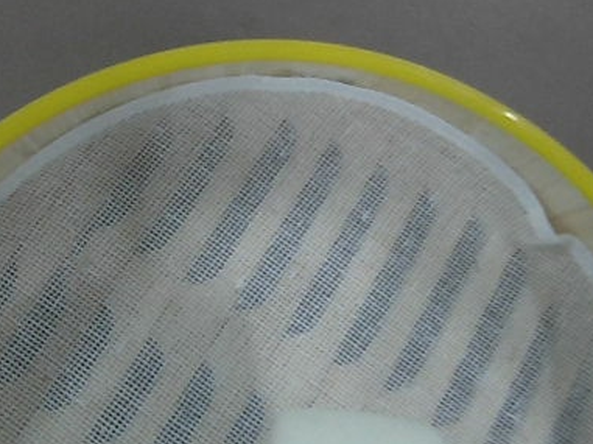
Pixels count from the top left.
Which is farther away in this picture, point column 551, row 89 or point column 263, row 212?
Point column 551, row 89.
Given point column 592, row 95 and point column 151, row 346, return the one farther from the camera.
Point column 592, row 95.
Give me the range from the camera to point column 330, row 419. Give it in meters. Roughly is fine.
About 0.13 metres.
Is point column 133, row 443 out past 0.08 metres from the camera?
Yes.
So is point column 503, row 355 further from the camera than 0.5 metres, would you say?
No.
